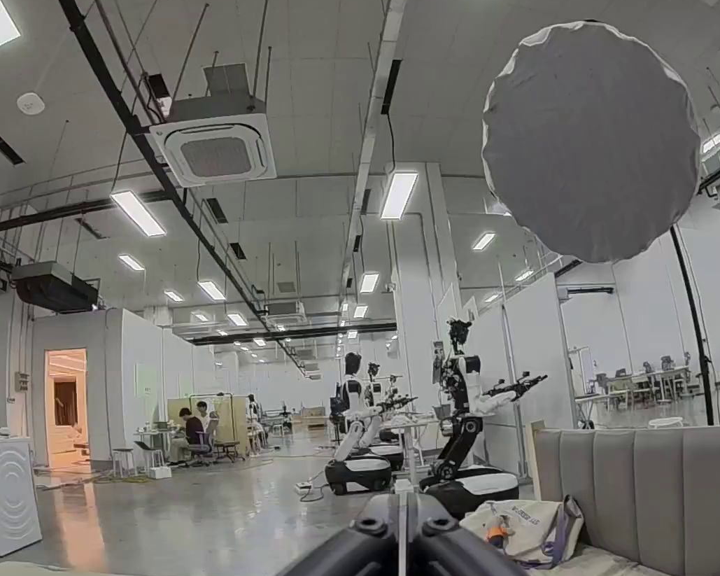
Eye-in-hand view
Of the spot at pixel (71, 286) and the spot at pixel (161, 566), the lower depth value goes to the spot at pixel (161, 566).
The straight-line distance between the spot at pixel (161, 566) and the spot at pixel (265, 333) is 5.90 m.
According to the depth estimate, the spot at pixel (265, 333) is 7.82 m from the camera.
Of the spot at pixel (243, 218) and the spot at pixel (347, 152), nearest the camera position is the spot at pixel (347, 152).
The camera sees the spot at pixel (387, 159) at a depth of 6.88 m.
